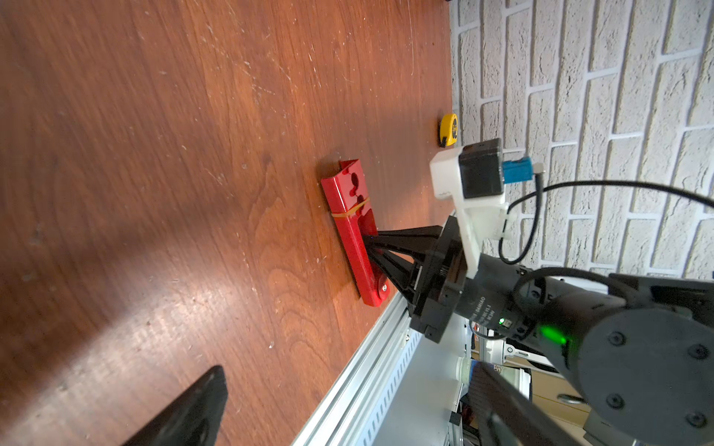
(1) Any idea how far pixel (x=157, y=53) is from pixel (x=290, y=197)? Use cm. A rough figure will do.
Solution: 10 cm
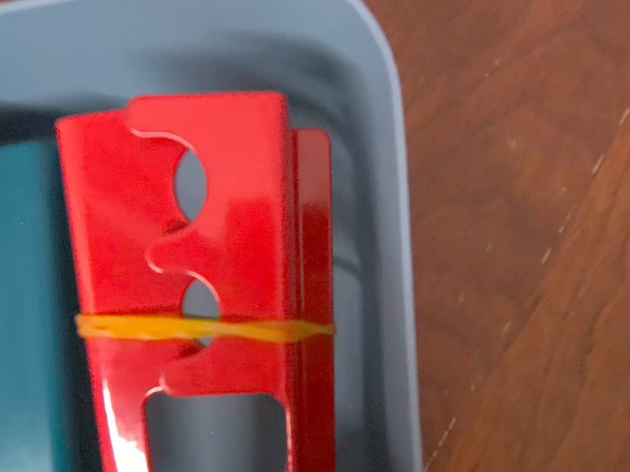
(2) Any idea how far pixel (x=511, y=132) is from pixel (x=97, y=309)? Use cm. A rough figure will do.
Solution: 10 cm
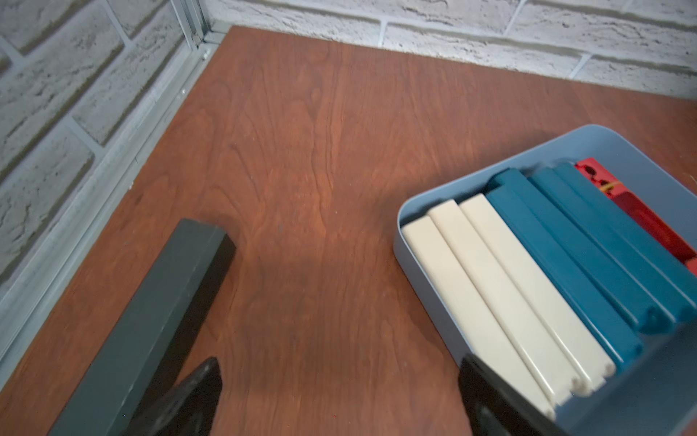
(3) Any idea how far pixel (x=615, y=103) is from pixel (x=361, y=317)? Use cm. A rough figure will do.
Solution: 47 cm
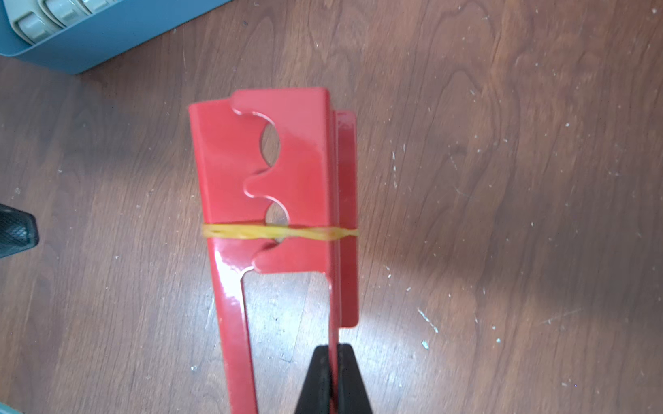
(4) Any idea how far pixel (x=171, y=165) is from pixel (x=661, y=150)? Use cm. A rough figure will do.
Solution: 35 cm
